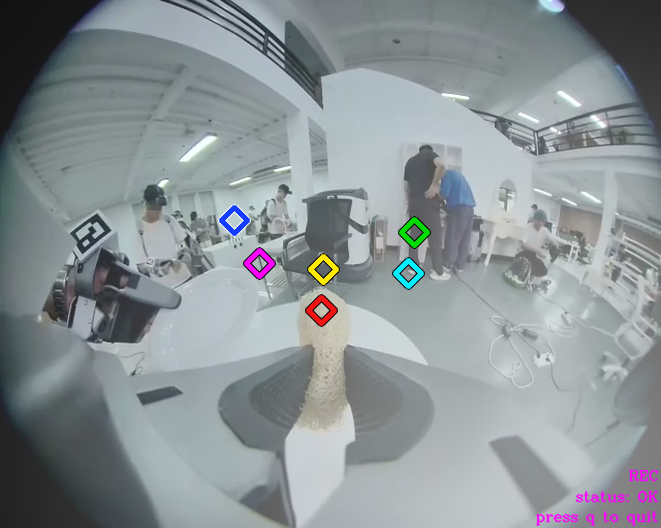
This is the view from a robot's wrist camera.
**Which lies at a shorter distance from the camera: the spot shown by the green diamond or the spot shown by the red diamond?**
It looks like the spot shown by the red diamond is nearer.

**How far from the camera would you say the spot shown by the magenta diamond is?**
Around 1.9 meters.

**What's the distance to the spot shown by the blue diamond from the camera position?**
Depth: 5.2 meters.

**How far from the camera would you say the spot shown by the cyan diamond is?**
That's 1.9 meters.

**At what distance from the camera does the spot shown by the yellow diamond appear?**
1.2 meters from the camera.

